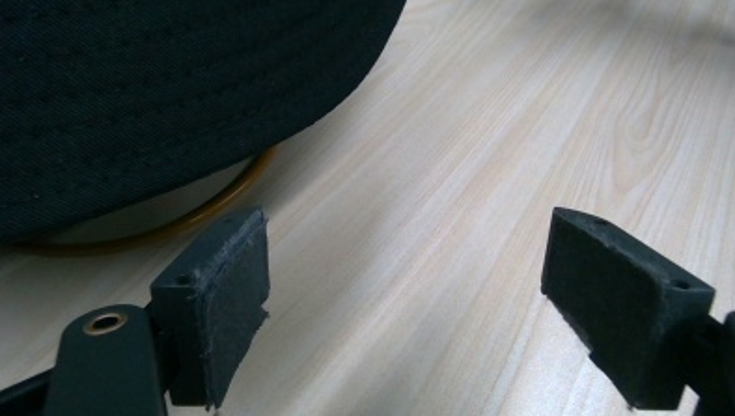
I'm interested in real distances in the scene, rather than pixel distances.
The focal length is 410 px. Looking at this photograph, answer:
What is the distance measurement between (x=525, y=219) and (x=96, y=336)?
0.592 ft

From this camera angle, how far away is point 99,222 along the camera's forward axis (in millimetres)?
180

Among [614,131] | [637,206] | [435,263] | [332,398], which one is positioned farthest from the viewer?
[614,131]

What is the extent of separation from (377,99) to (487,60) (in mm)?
93

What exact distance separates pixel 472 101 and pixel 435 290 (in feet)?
0.441

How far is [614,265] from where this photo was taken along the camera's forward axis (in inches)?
2.99

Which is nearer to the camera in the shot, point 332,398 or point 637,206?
point 332,398

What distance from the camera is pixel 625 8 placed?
13.72 inches

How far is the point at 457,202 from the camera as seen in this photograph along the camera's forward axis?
0.200m

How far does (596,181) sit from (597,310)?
0.522 feet

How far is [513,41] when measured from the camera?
0.299 meters

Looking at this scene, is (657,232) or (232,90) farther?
(657,232)

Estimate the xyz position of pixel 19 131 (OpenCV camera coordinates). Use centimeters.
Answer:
(-7.7, -1.7, 8.9)

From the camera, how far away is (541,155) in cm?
22.5

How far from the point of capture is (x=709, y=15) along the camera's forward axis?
1.150ft

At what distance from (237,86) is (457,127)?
0.151 m

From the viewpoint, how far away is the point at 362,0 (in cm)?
14.0

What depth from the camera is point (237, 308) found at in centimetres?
8.0

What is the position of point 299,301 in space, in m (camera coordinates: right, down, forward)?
(-0.027, 0.038, 0.163)

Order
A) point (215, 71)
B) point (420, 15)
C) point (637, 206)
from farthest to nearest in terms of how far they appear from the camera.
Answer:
point (420, 15) > point (637, 206) > point (215, 71)

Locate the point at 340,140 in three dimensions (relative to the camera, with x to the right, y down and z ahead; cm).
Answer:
(-1.5, -3.7, 22.1)

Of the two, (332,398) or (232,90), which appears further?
(332,398)

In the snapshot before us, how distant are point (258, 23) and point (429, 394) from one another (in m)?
0.134
